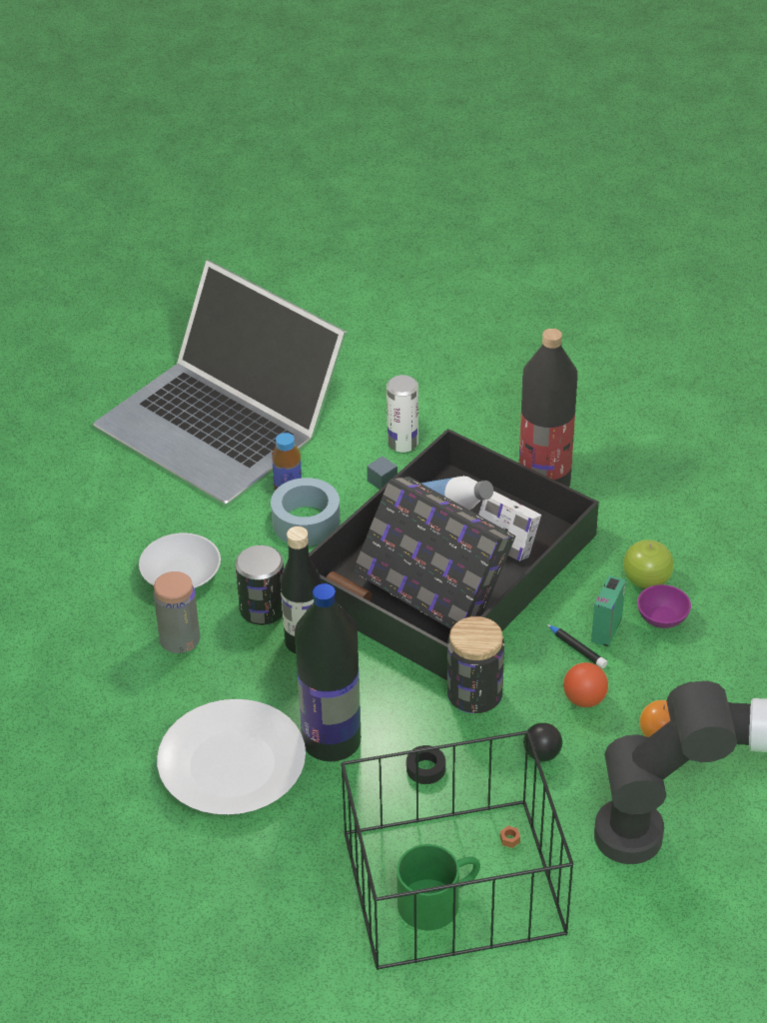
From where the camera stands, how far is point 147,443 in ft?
11.241

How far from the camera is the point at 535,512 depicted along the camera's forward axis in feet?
10.481

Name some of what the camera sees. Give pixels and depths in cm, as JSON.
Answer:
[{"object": "bottle", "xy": [286, 460], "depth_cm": 328.9}]

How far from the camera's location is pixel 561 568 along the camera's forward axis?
10.505ft

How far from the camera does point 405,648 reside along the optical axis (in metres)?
3.060

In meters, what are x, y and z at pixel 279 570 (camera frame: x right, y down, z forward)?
(-0.160, 0.091, 3.065)

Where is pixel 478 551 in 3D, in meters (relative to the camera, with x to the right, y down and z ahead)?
(0.144, 0.061, 3.029)

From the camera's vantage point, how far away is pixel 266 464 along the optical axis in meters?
3.383

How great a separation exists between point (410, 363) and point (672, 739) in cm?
114.6

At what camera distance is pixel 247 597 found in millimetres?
3089

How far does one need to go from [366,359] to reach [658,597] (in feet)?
2.526

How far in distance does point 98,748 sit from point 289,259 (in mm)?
1226

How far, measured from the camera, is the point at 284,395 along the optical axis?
3.452 m

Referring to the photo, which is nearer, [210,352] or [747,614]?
[747,614]

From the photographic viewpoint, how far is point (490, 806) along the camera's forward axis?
2.856 meters

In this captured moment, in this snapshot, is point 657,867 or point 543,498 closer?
point 657,867

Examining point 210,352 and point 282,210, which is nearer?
point 210,352

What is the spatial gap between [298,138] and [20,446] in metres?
1.045
